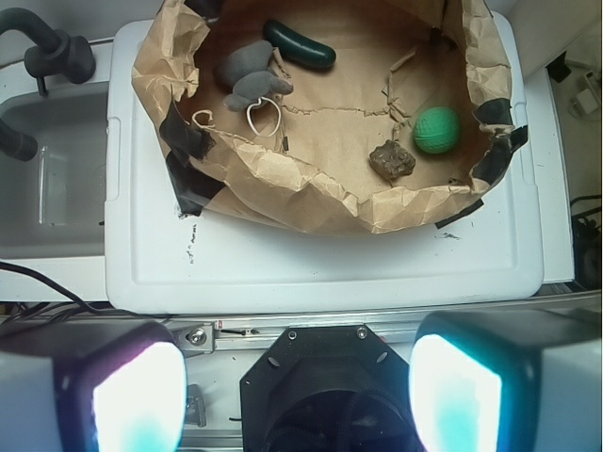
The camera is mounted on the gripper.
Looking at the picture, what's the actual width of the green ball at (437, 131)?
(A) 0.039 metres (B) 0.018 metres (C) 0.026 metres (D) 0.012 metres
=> (A) 0.039 metres
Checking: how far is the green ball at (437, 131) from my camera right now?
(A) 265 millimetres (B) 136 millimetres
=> (A) 265 millimetres
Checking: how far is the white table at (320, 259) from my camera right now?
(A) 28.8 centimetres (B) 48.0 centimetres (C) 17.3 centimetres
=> (A) 28.8 centimetres
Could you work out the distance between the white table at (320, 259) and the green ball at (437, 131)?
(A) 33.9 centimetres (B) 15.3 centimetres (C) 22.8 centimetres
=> (B) 15.3 centimetres
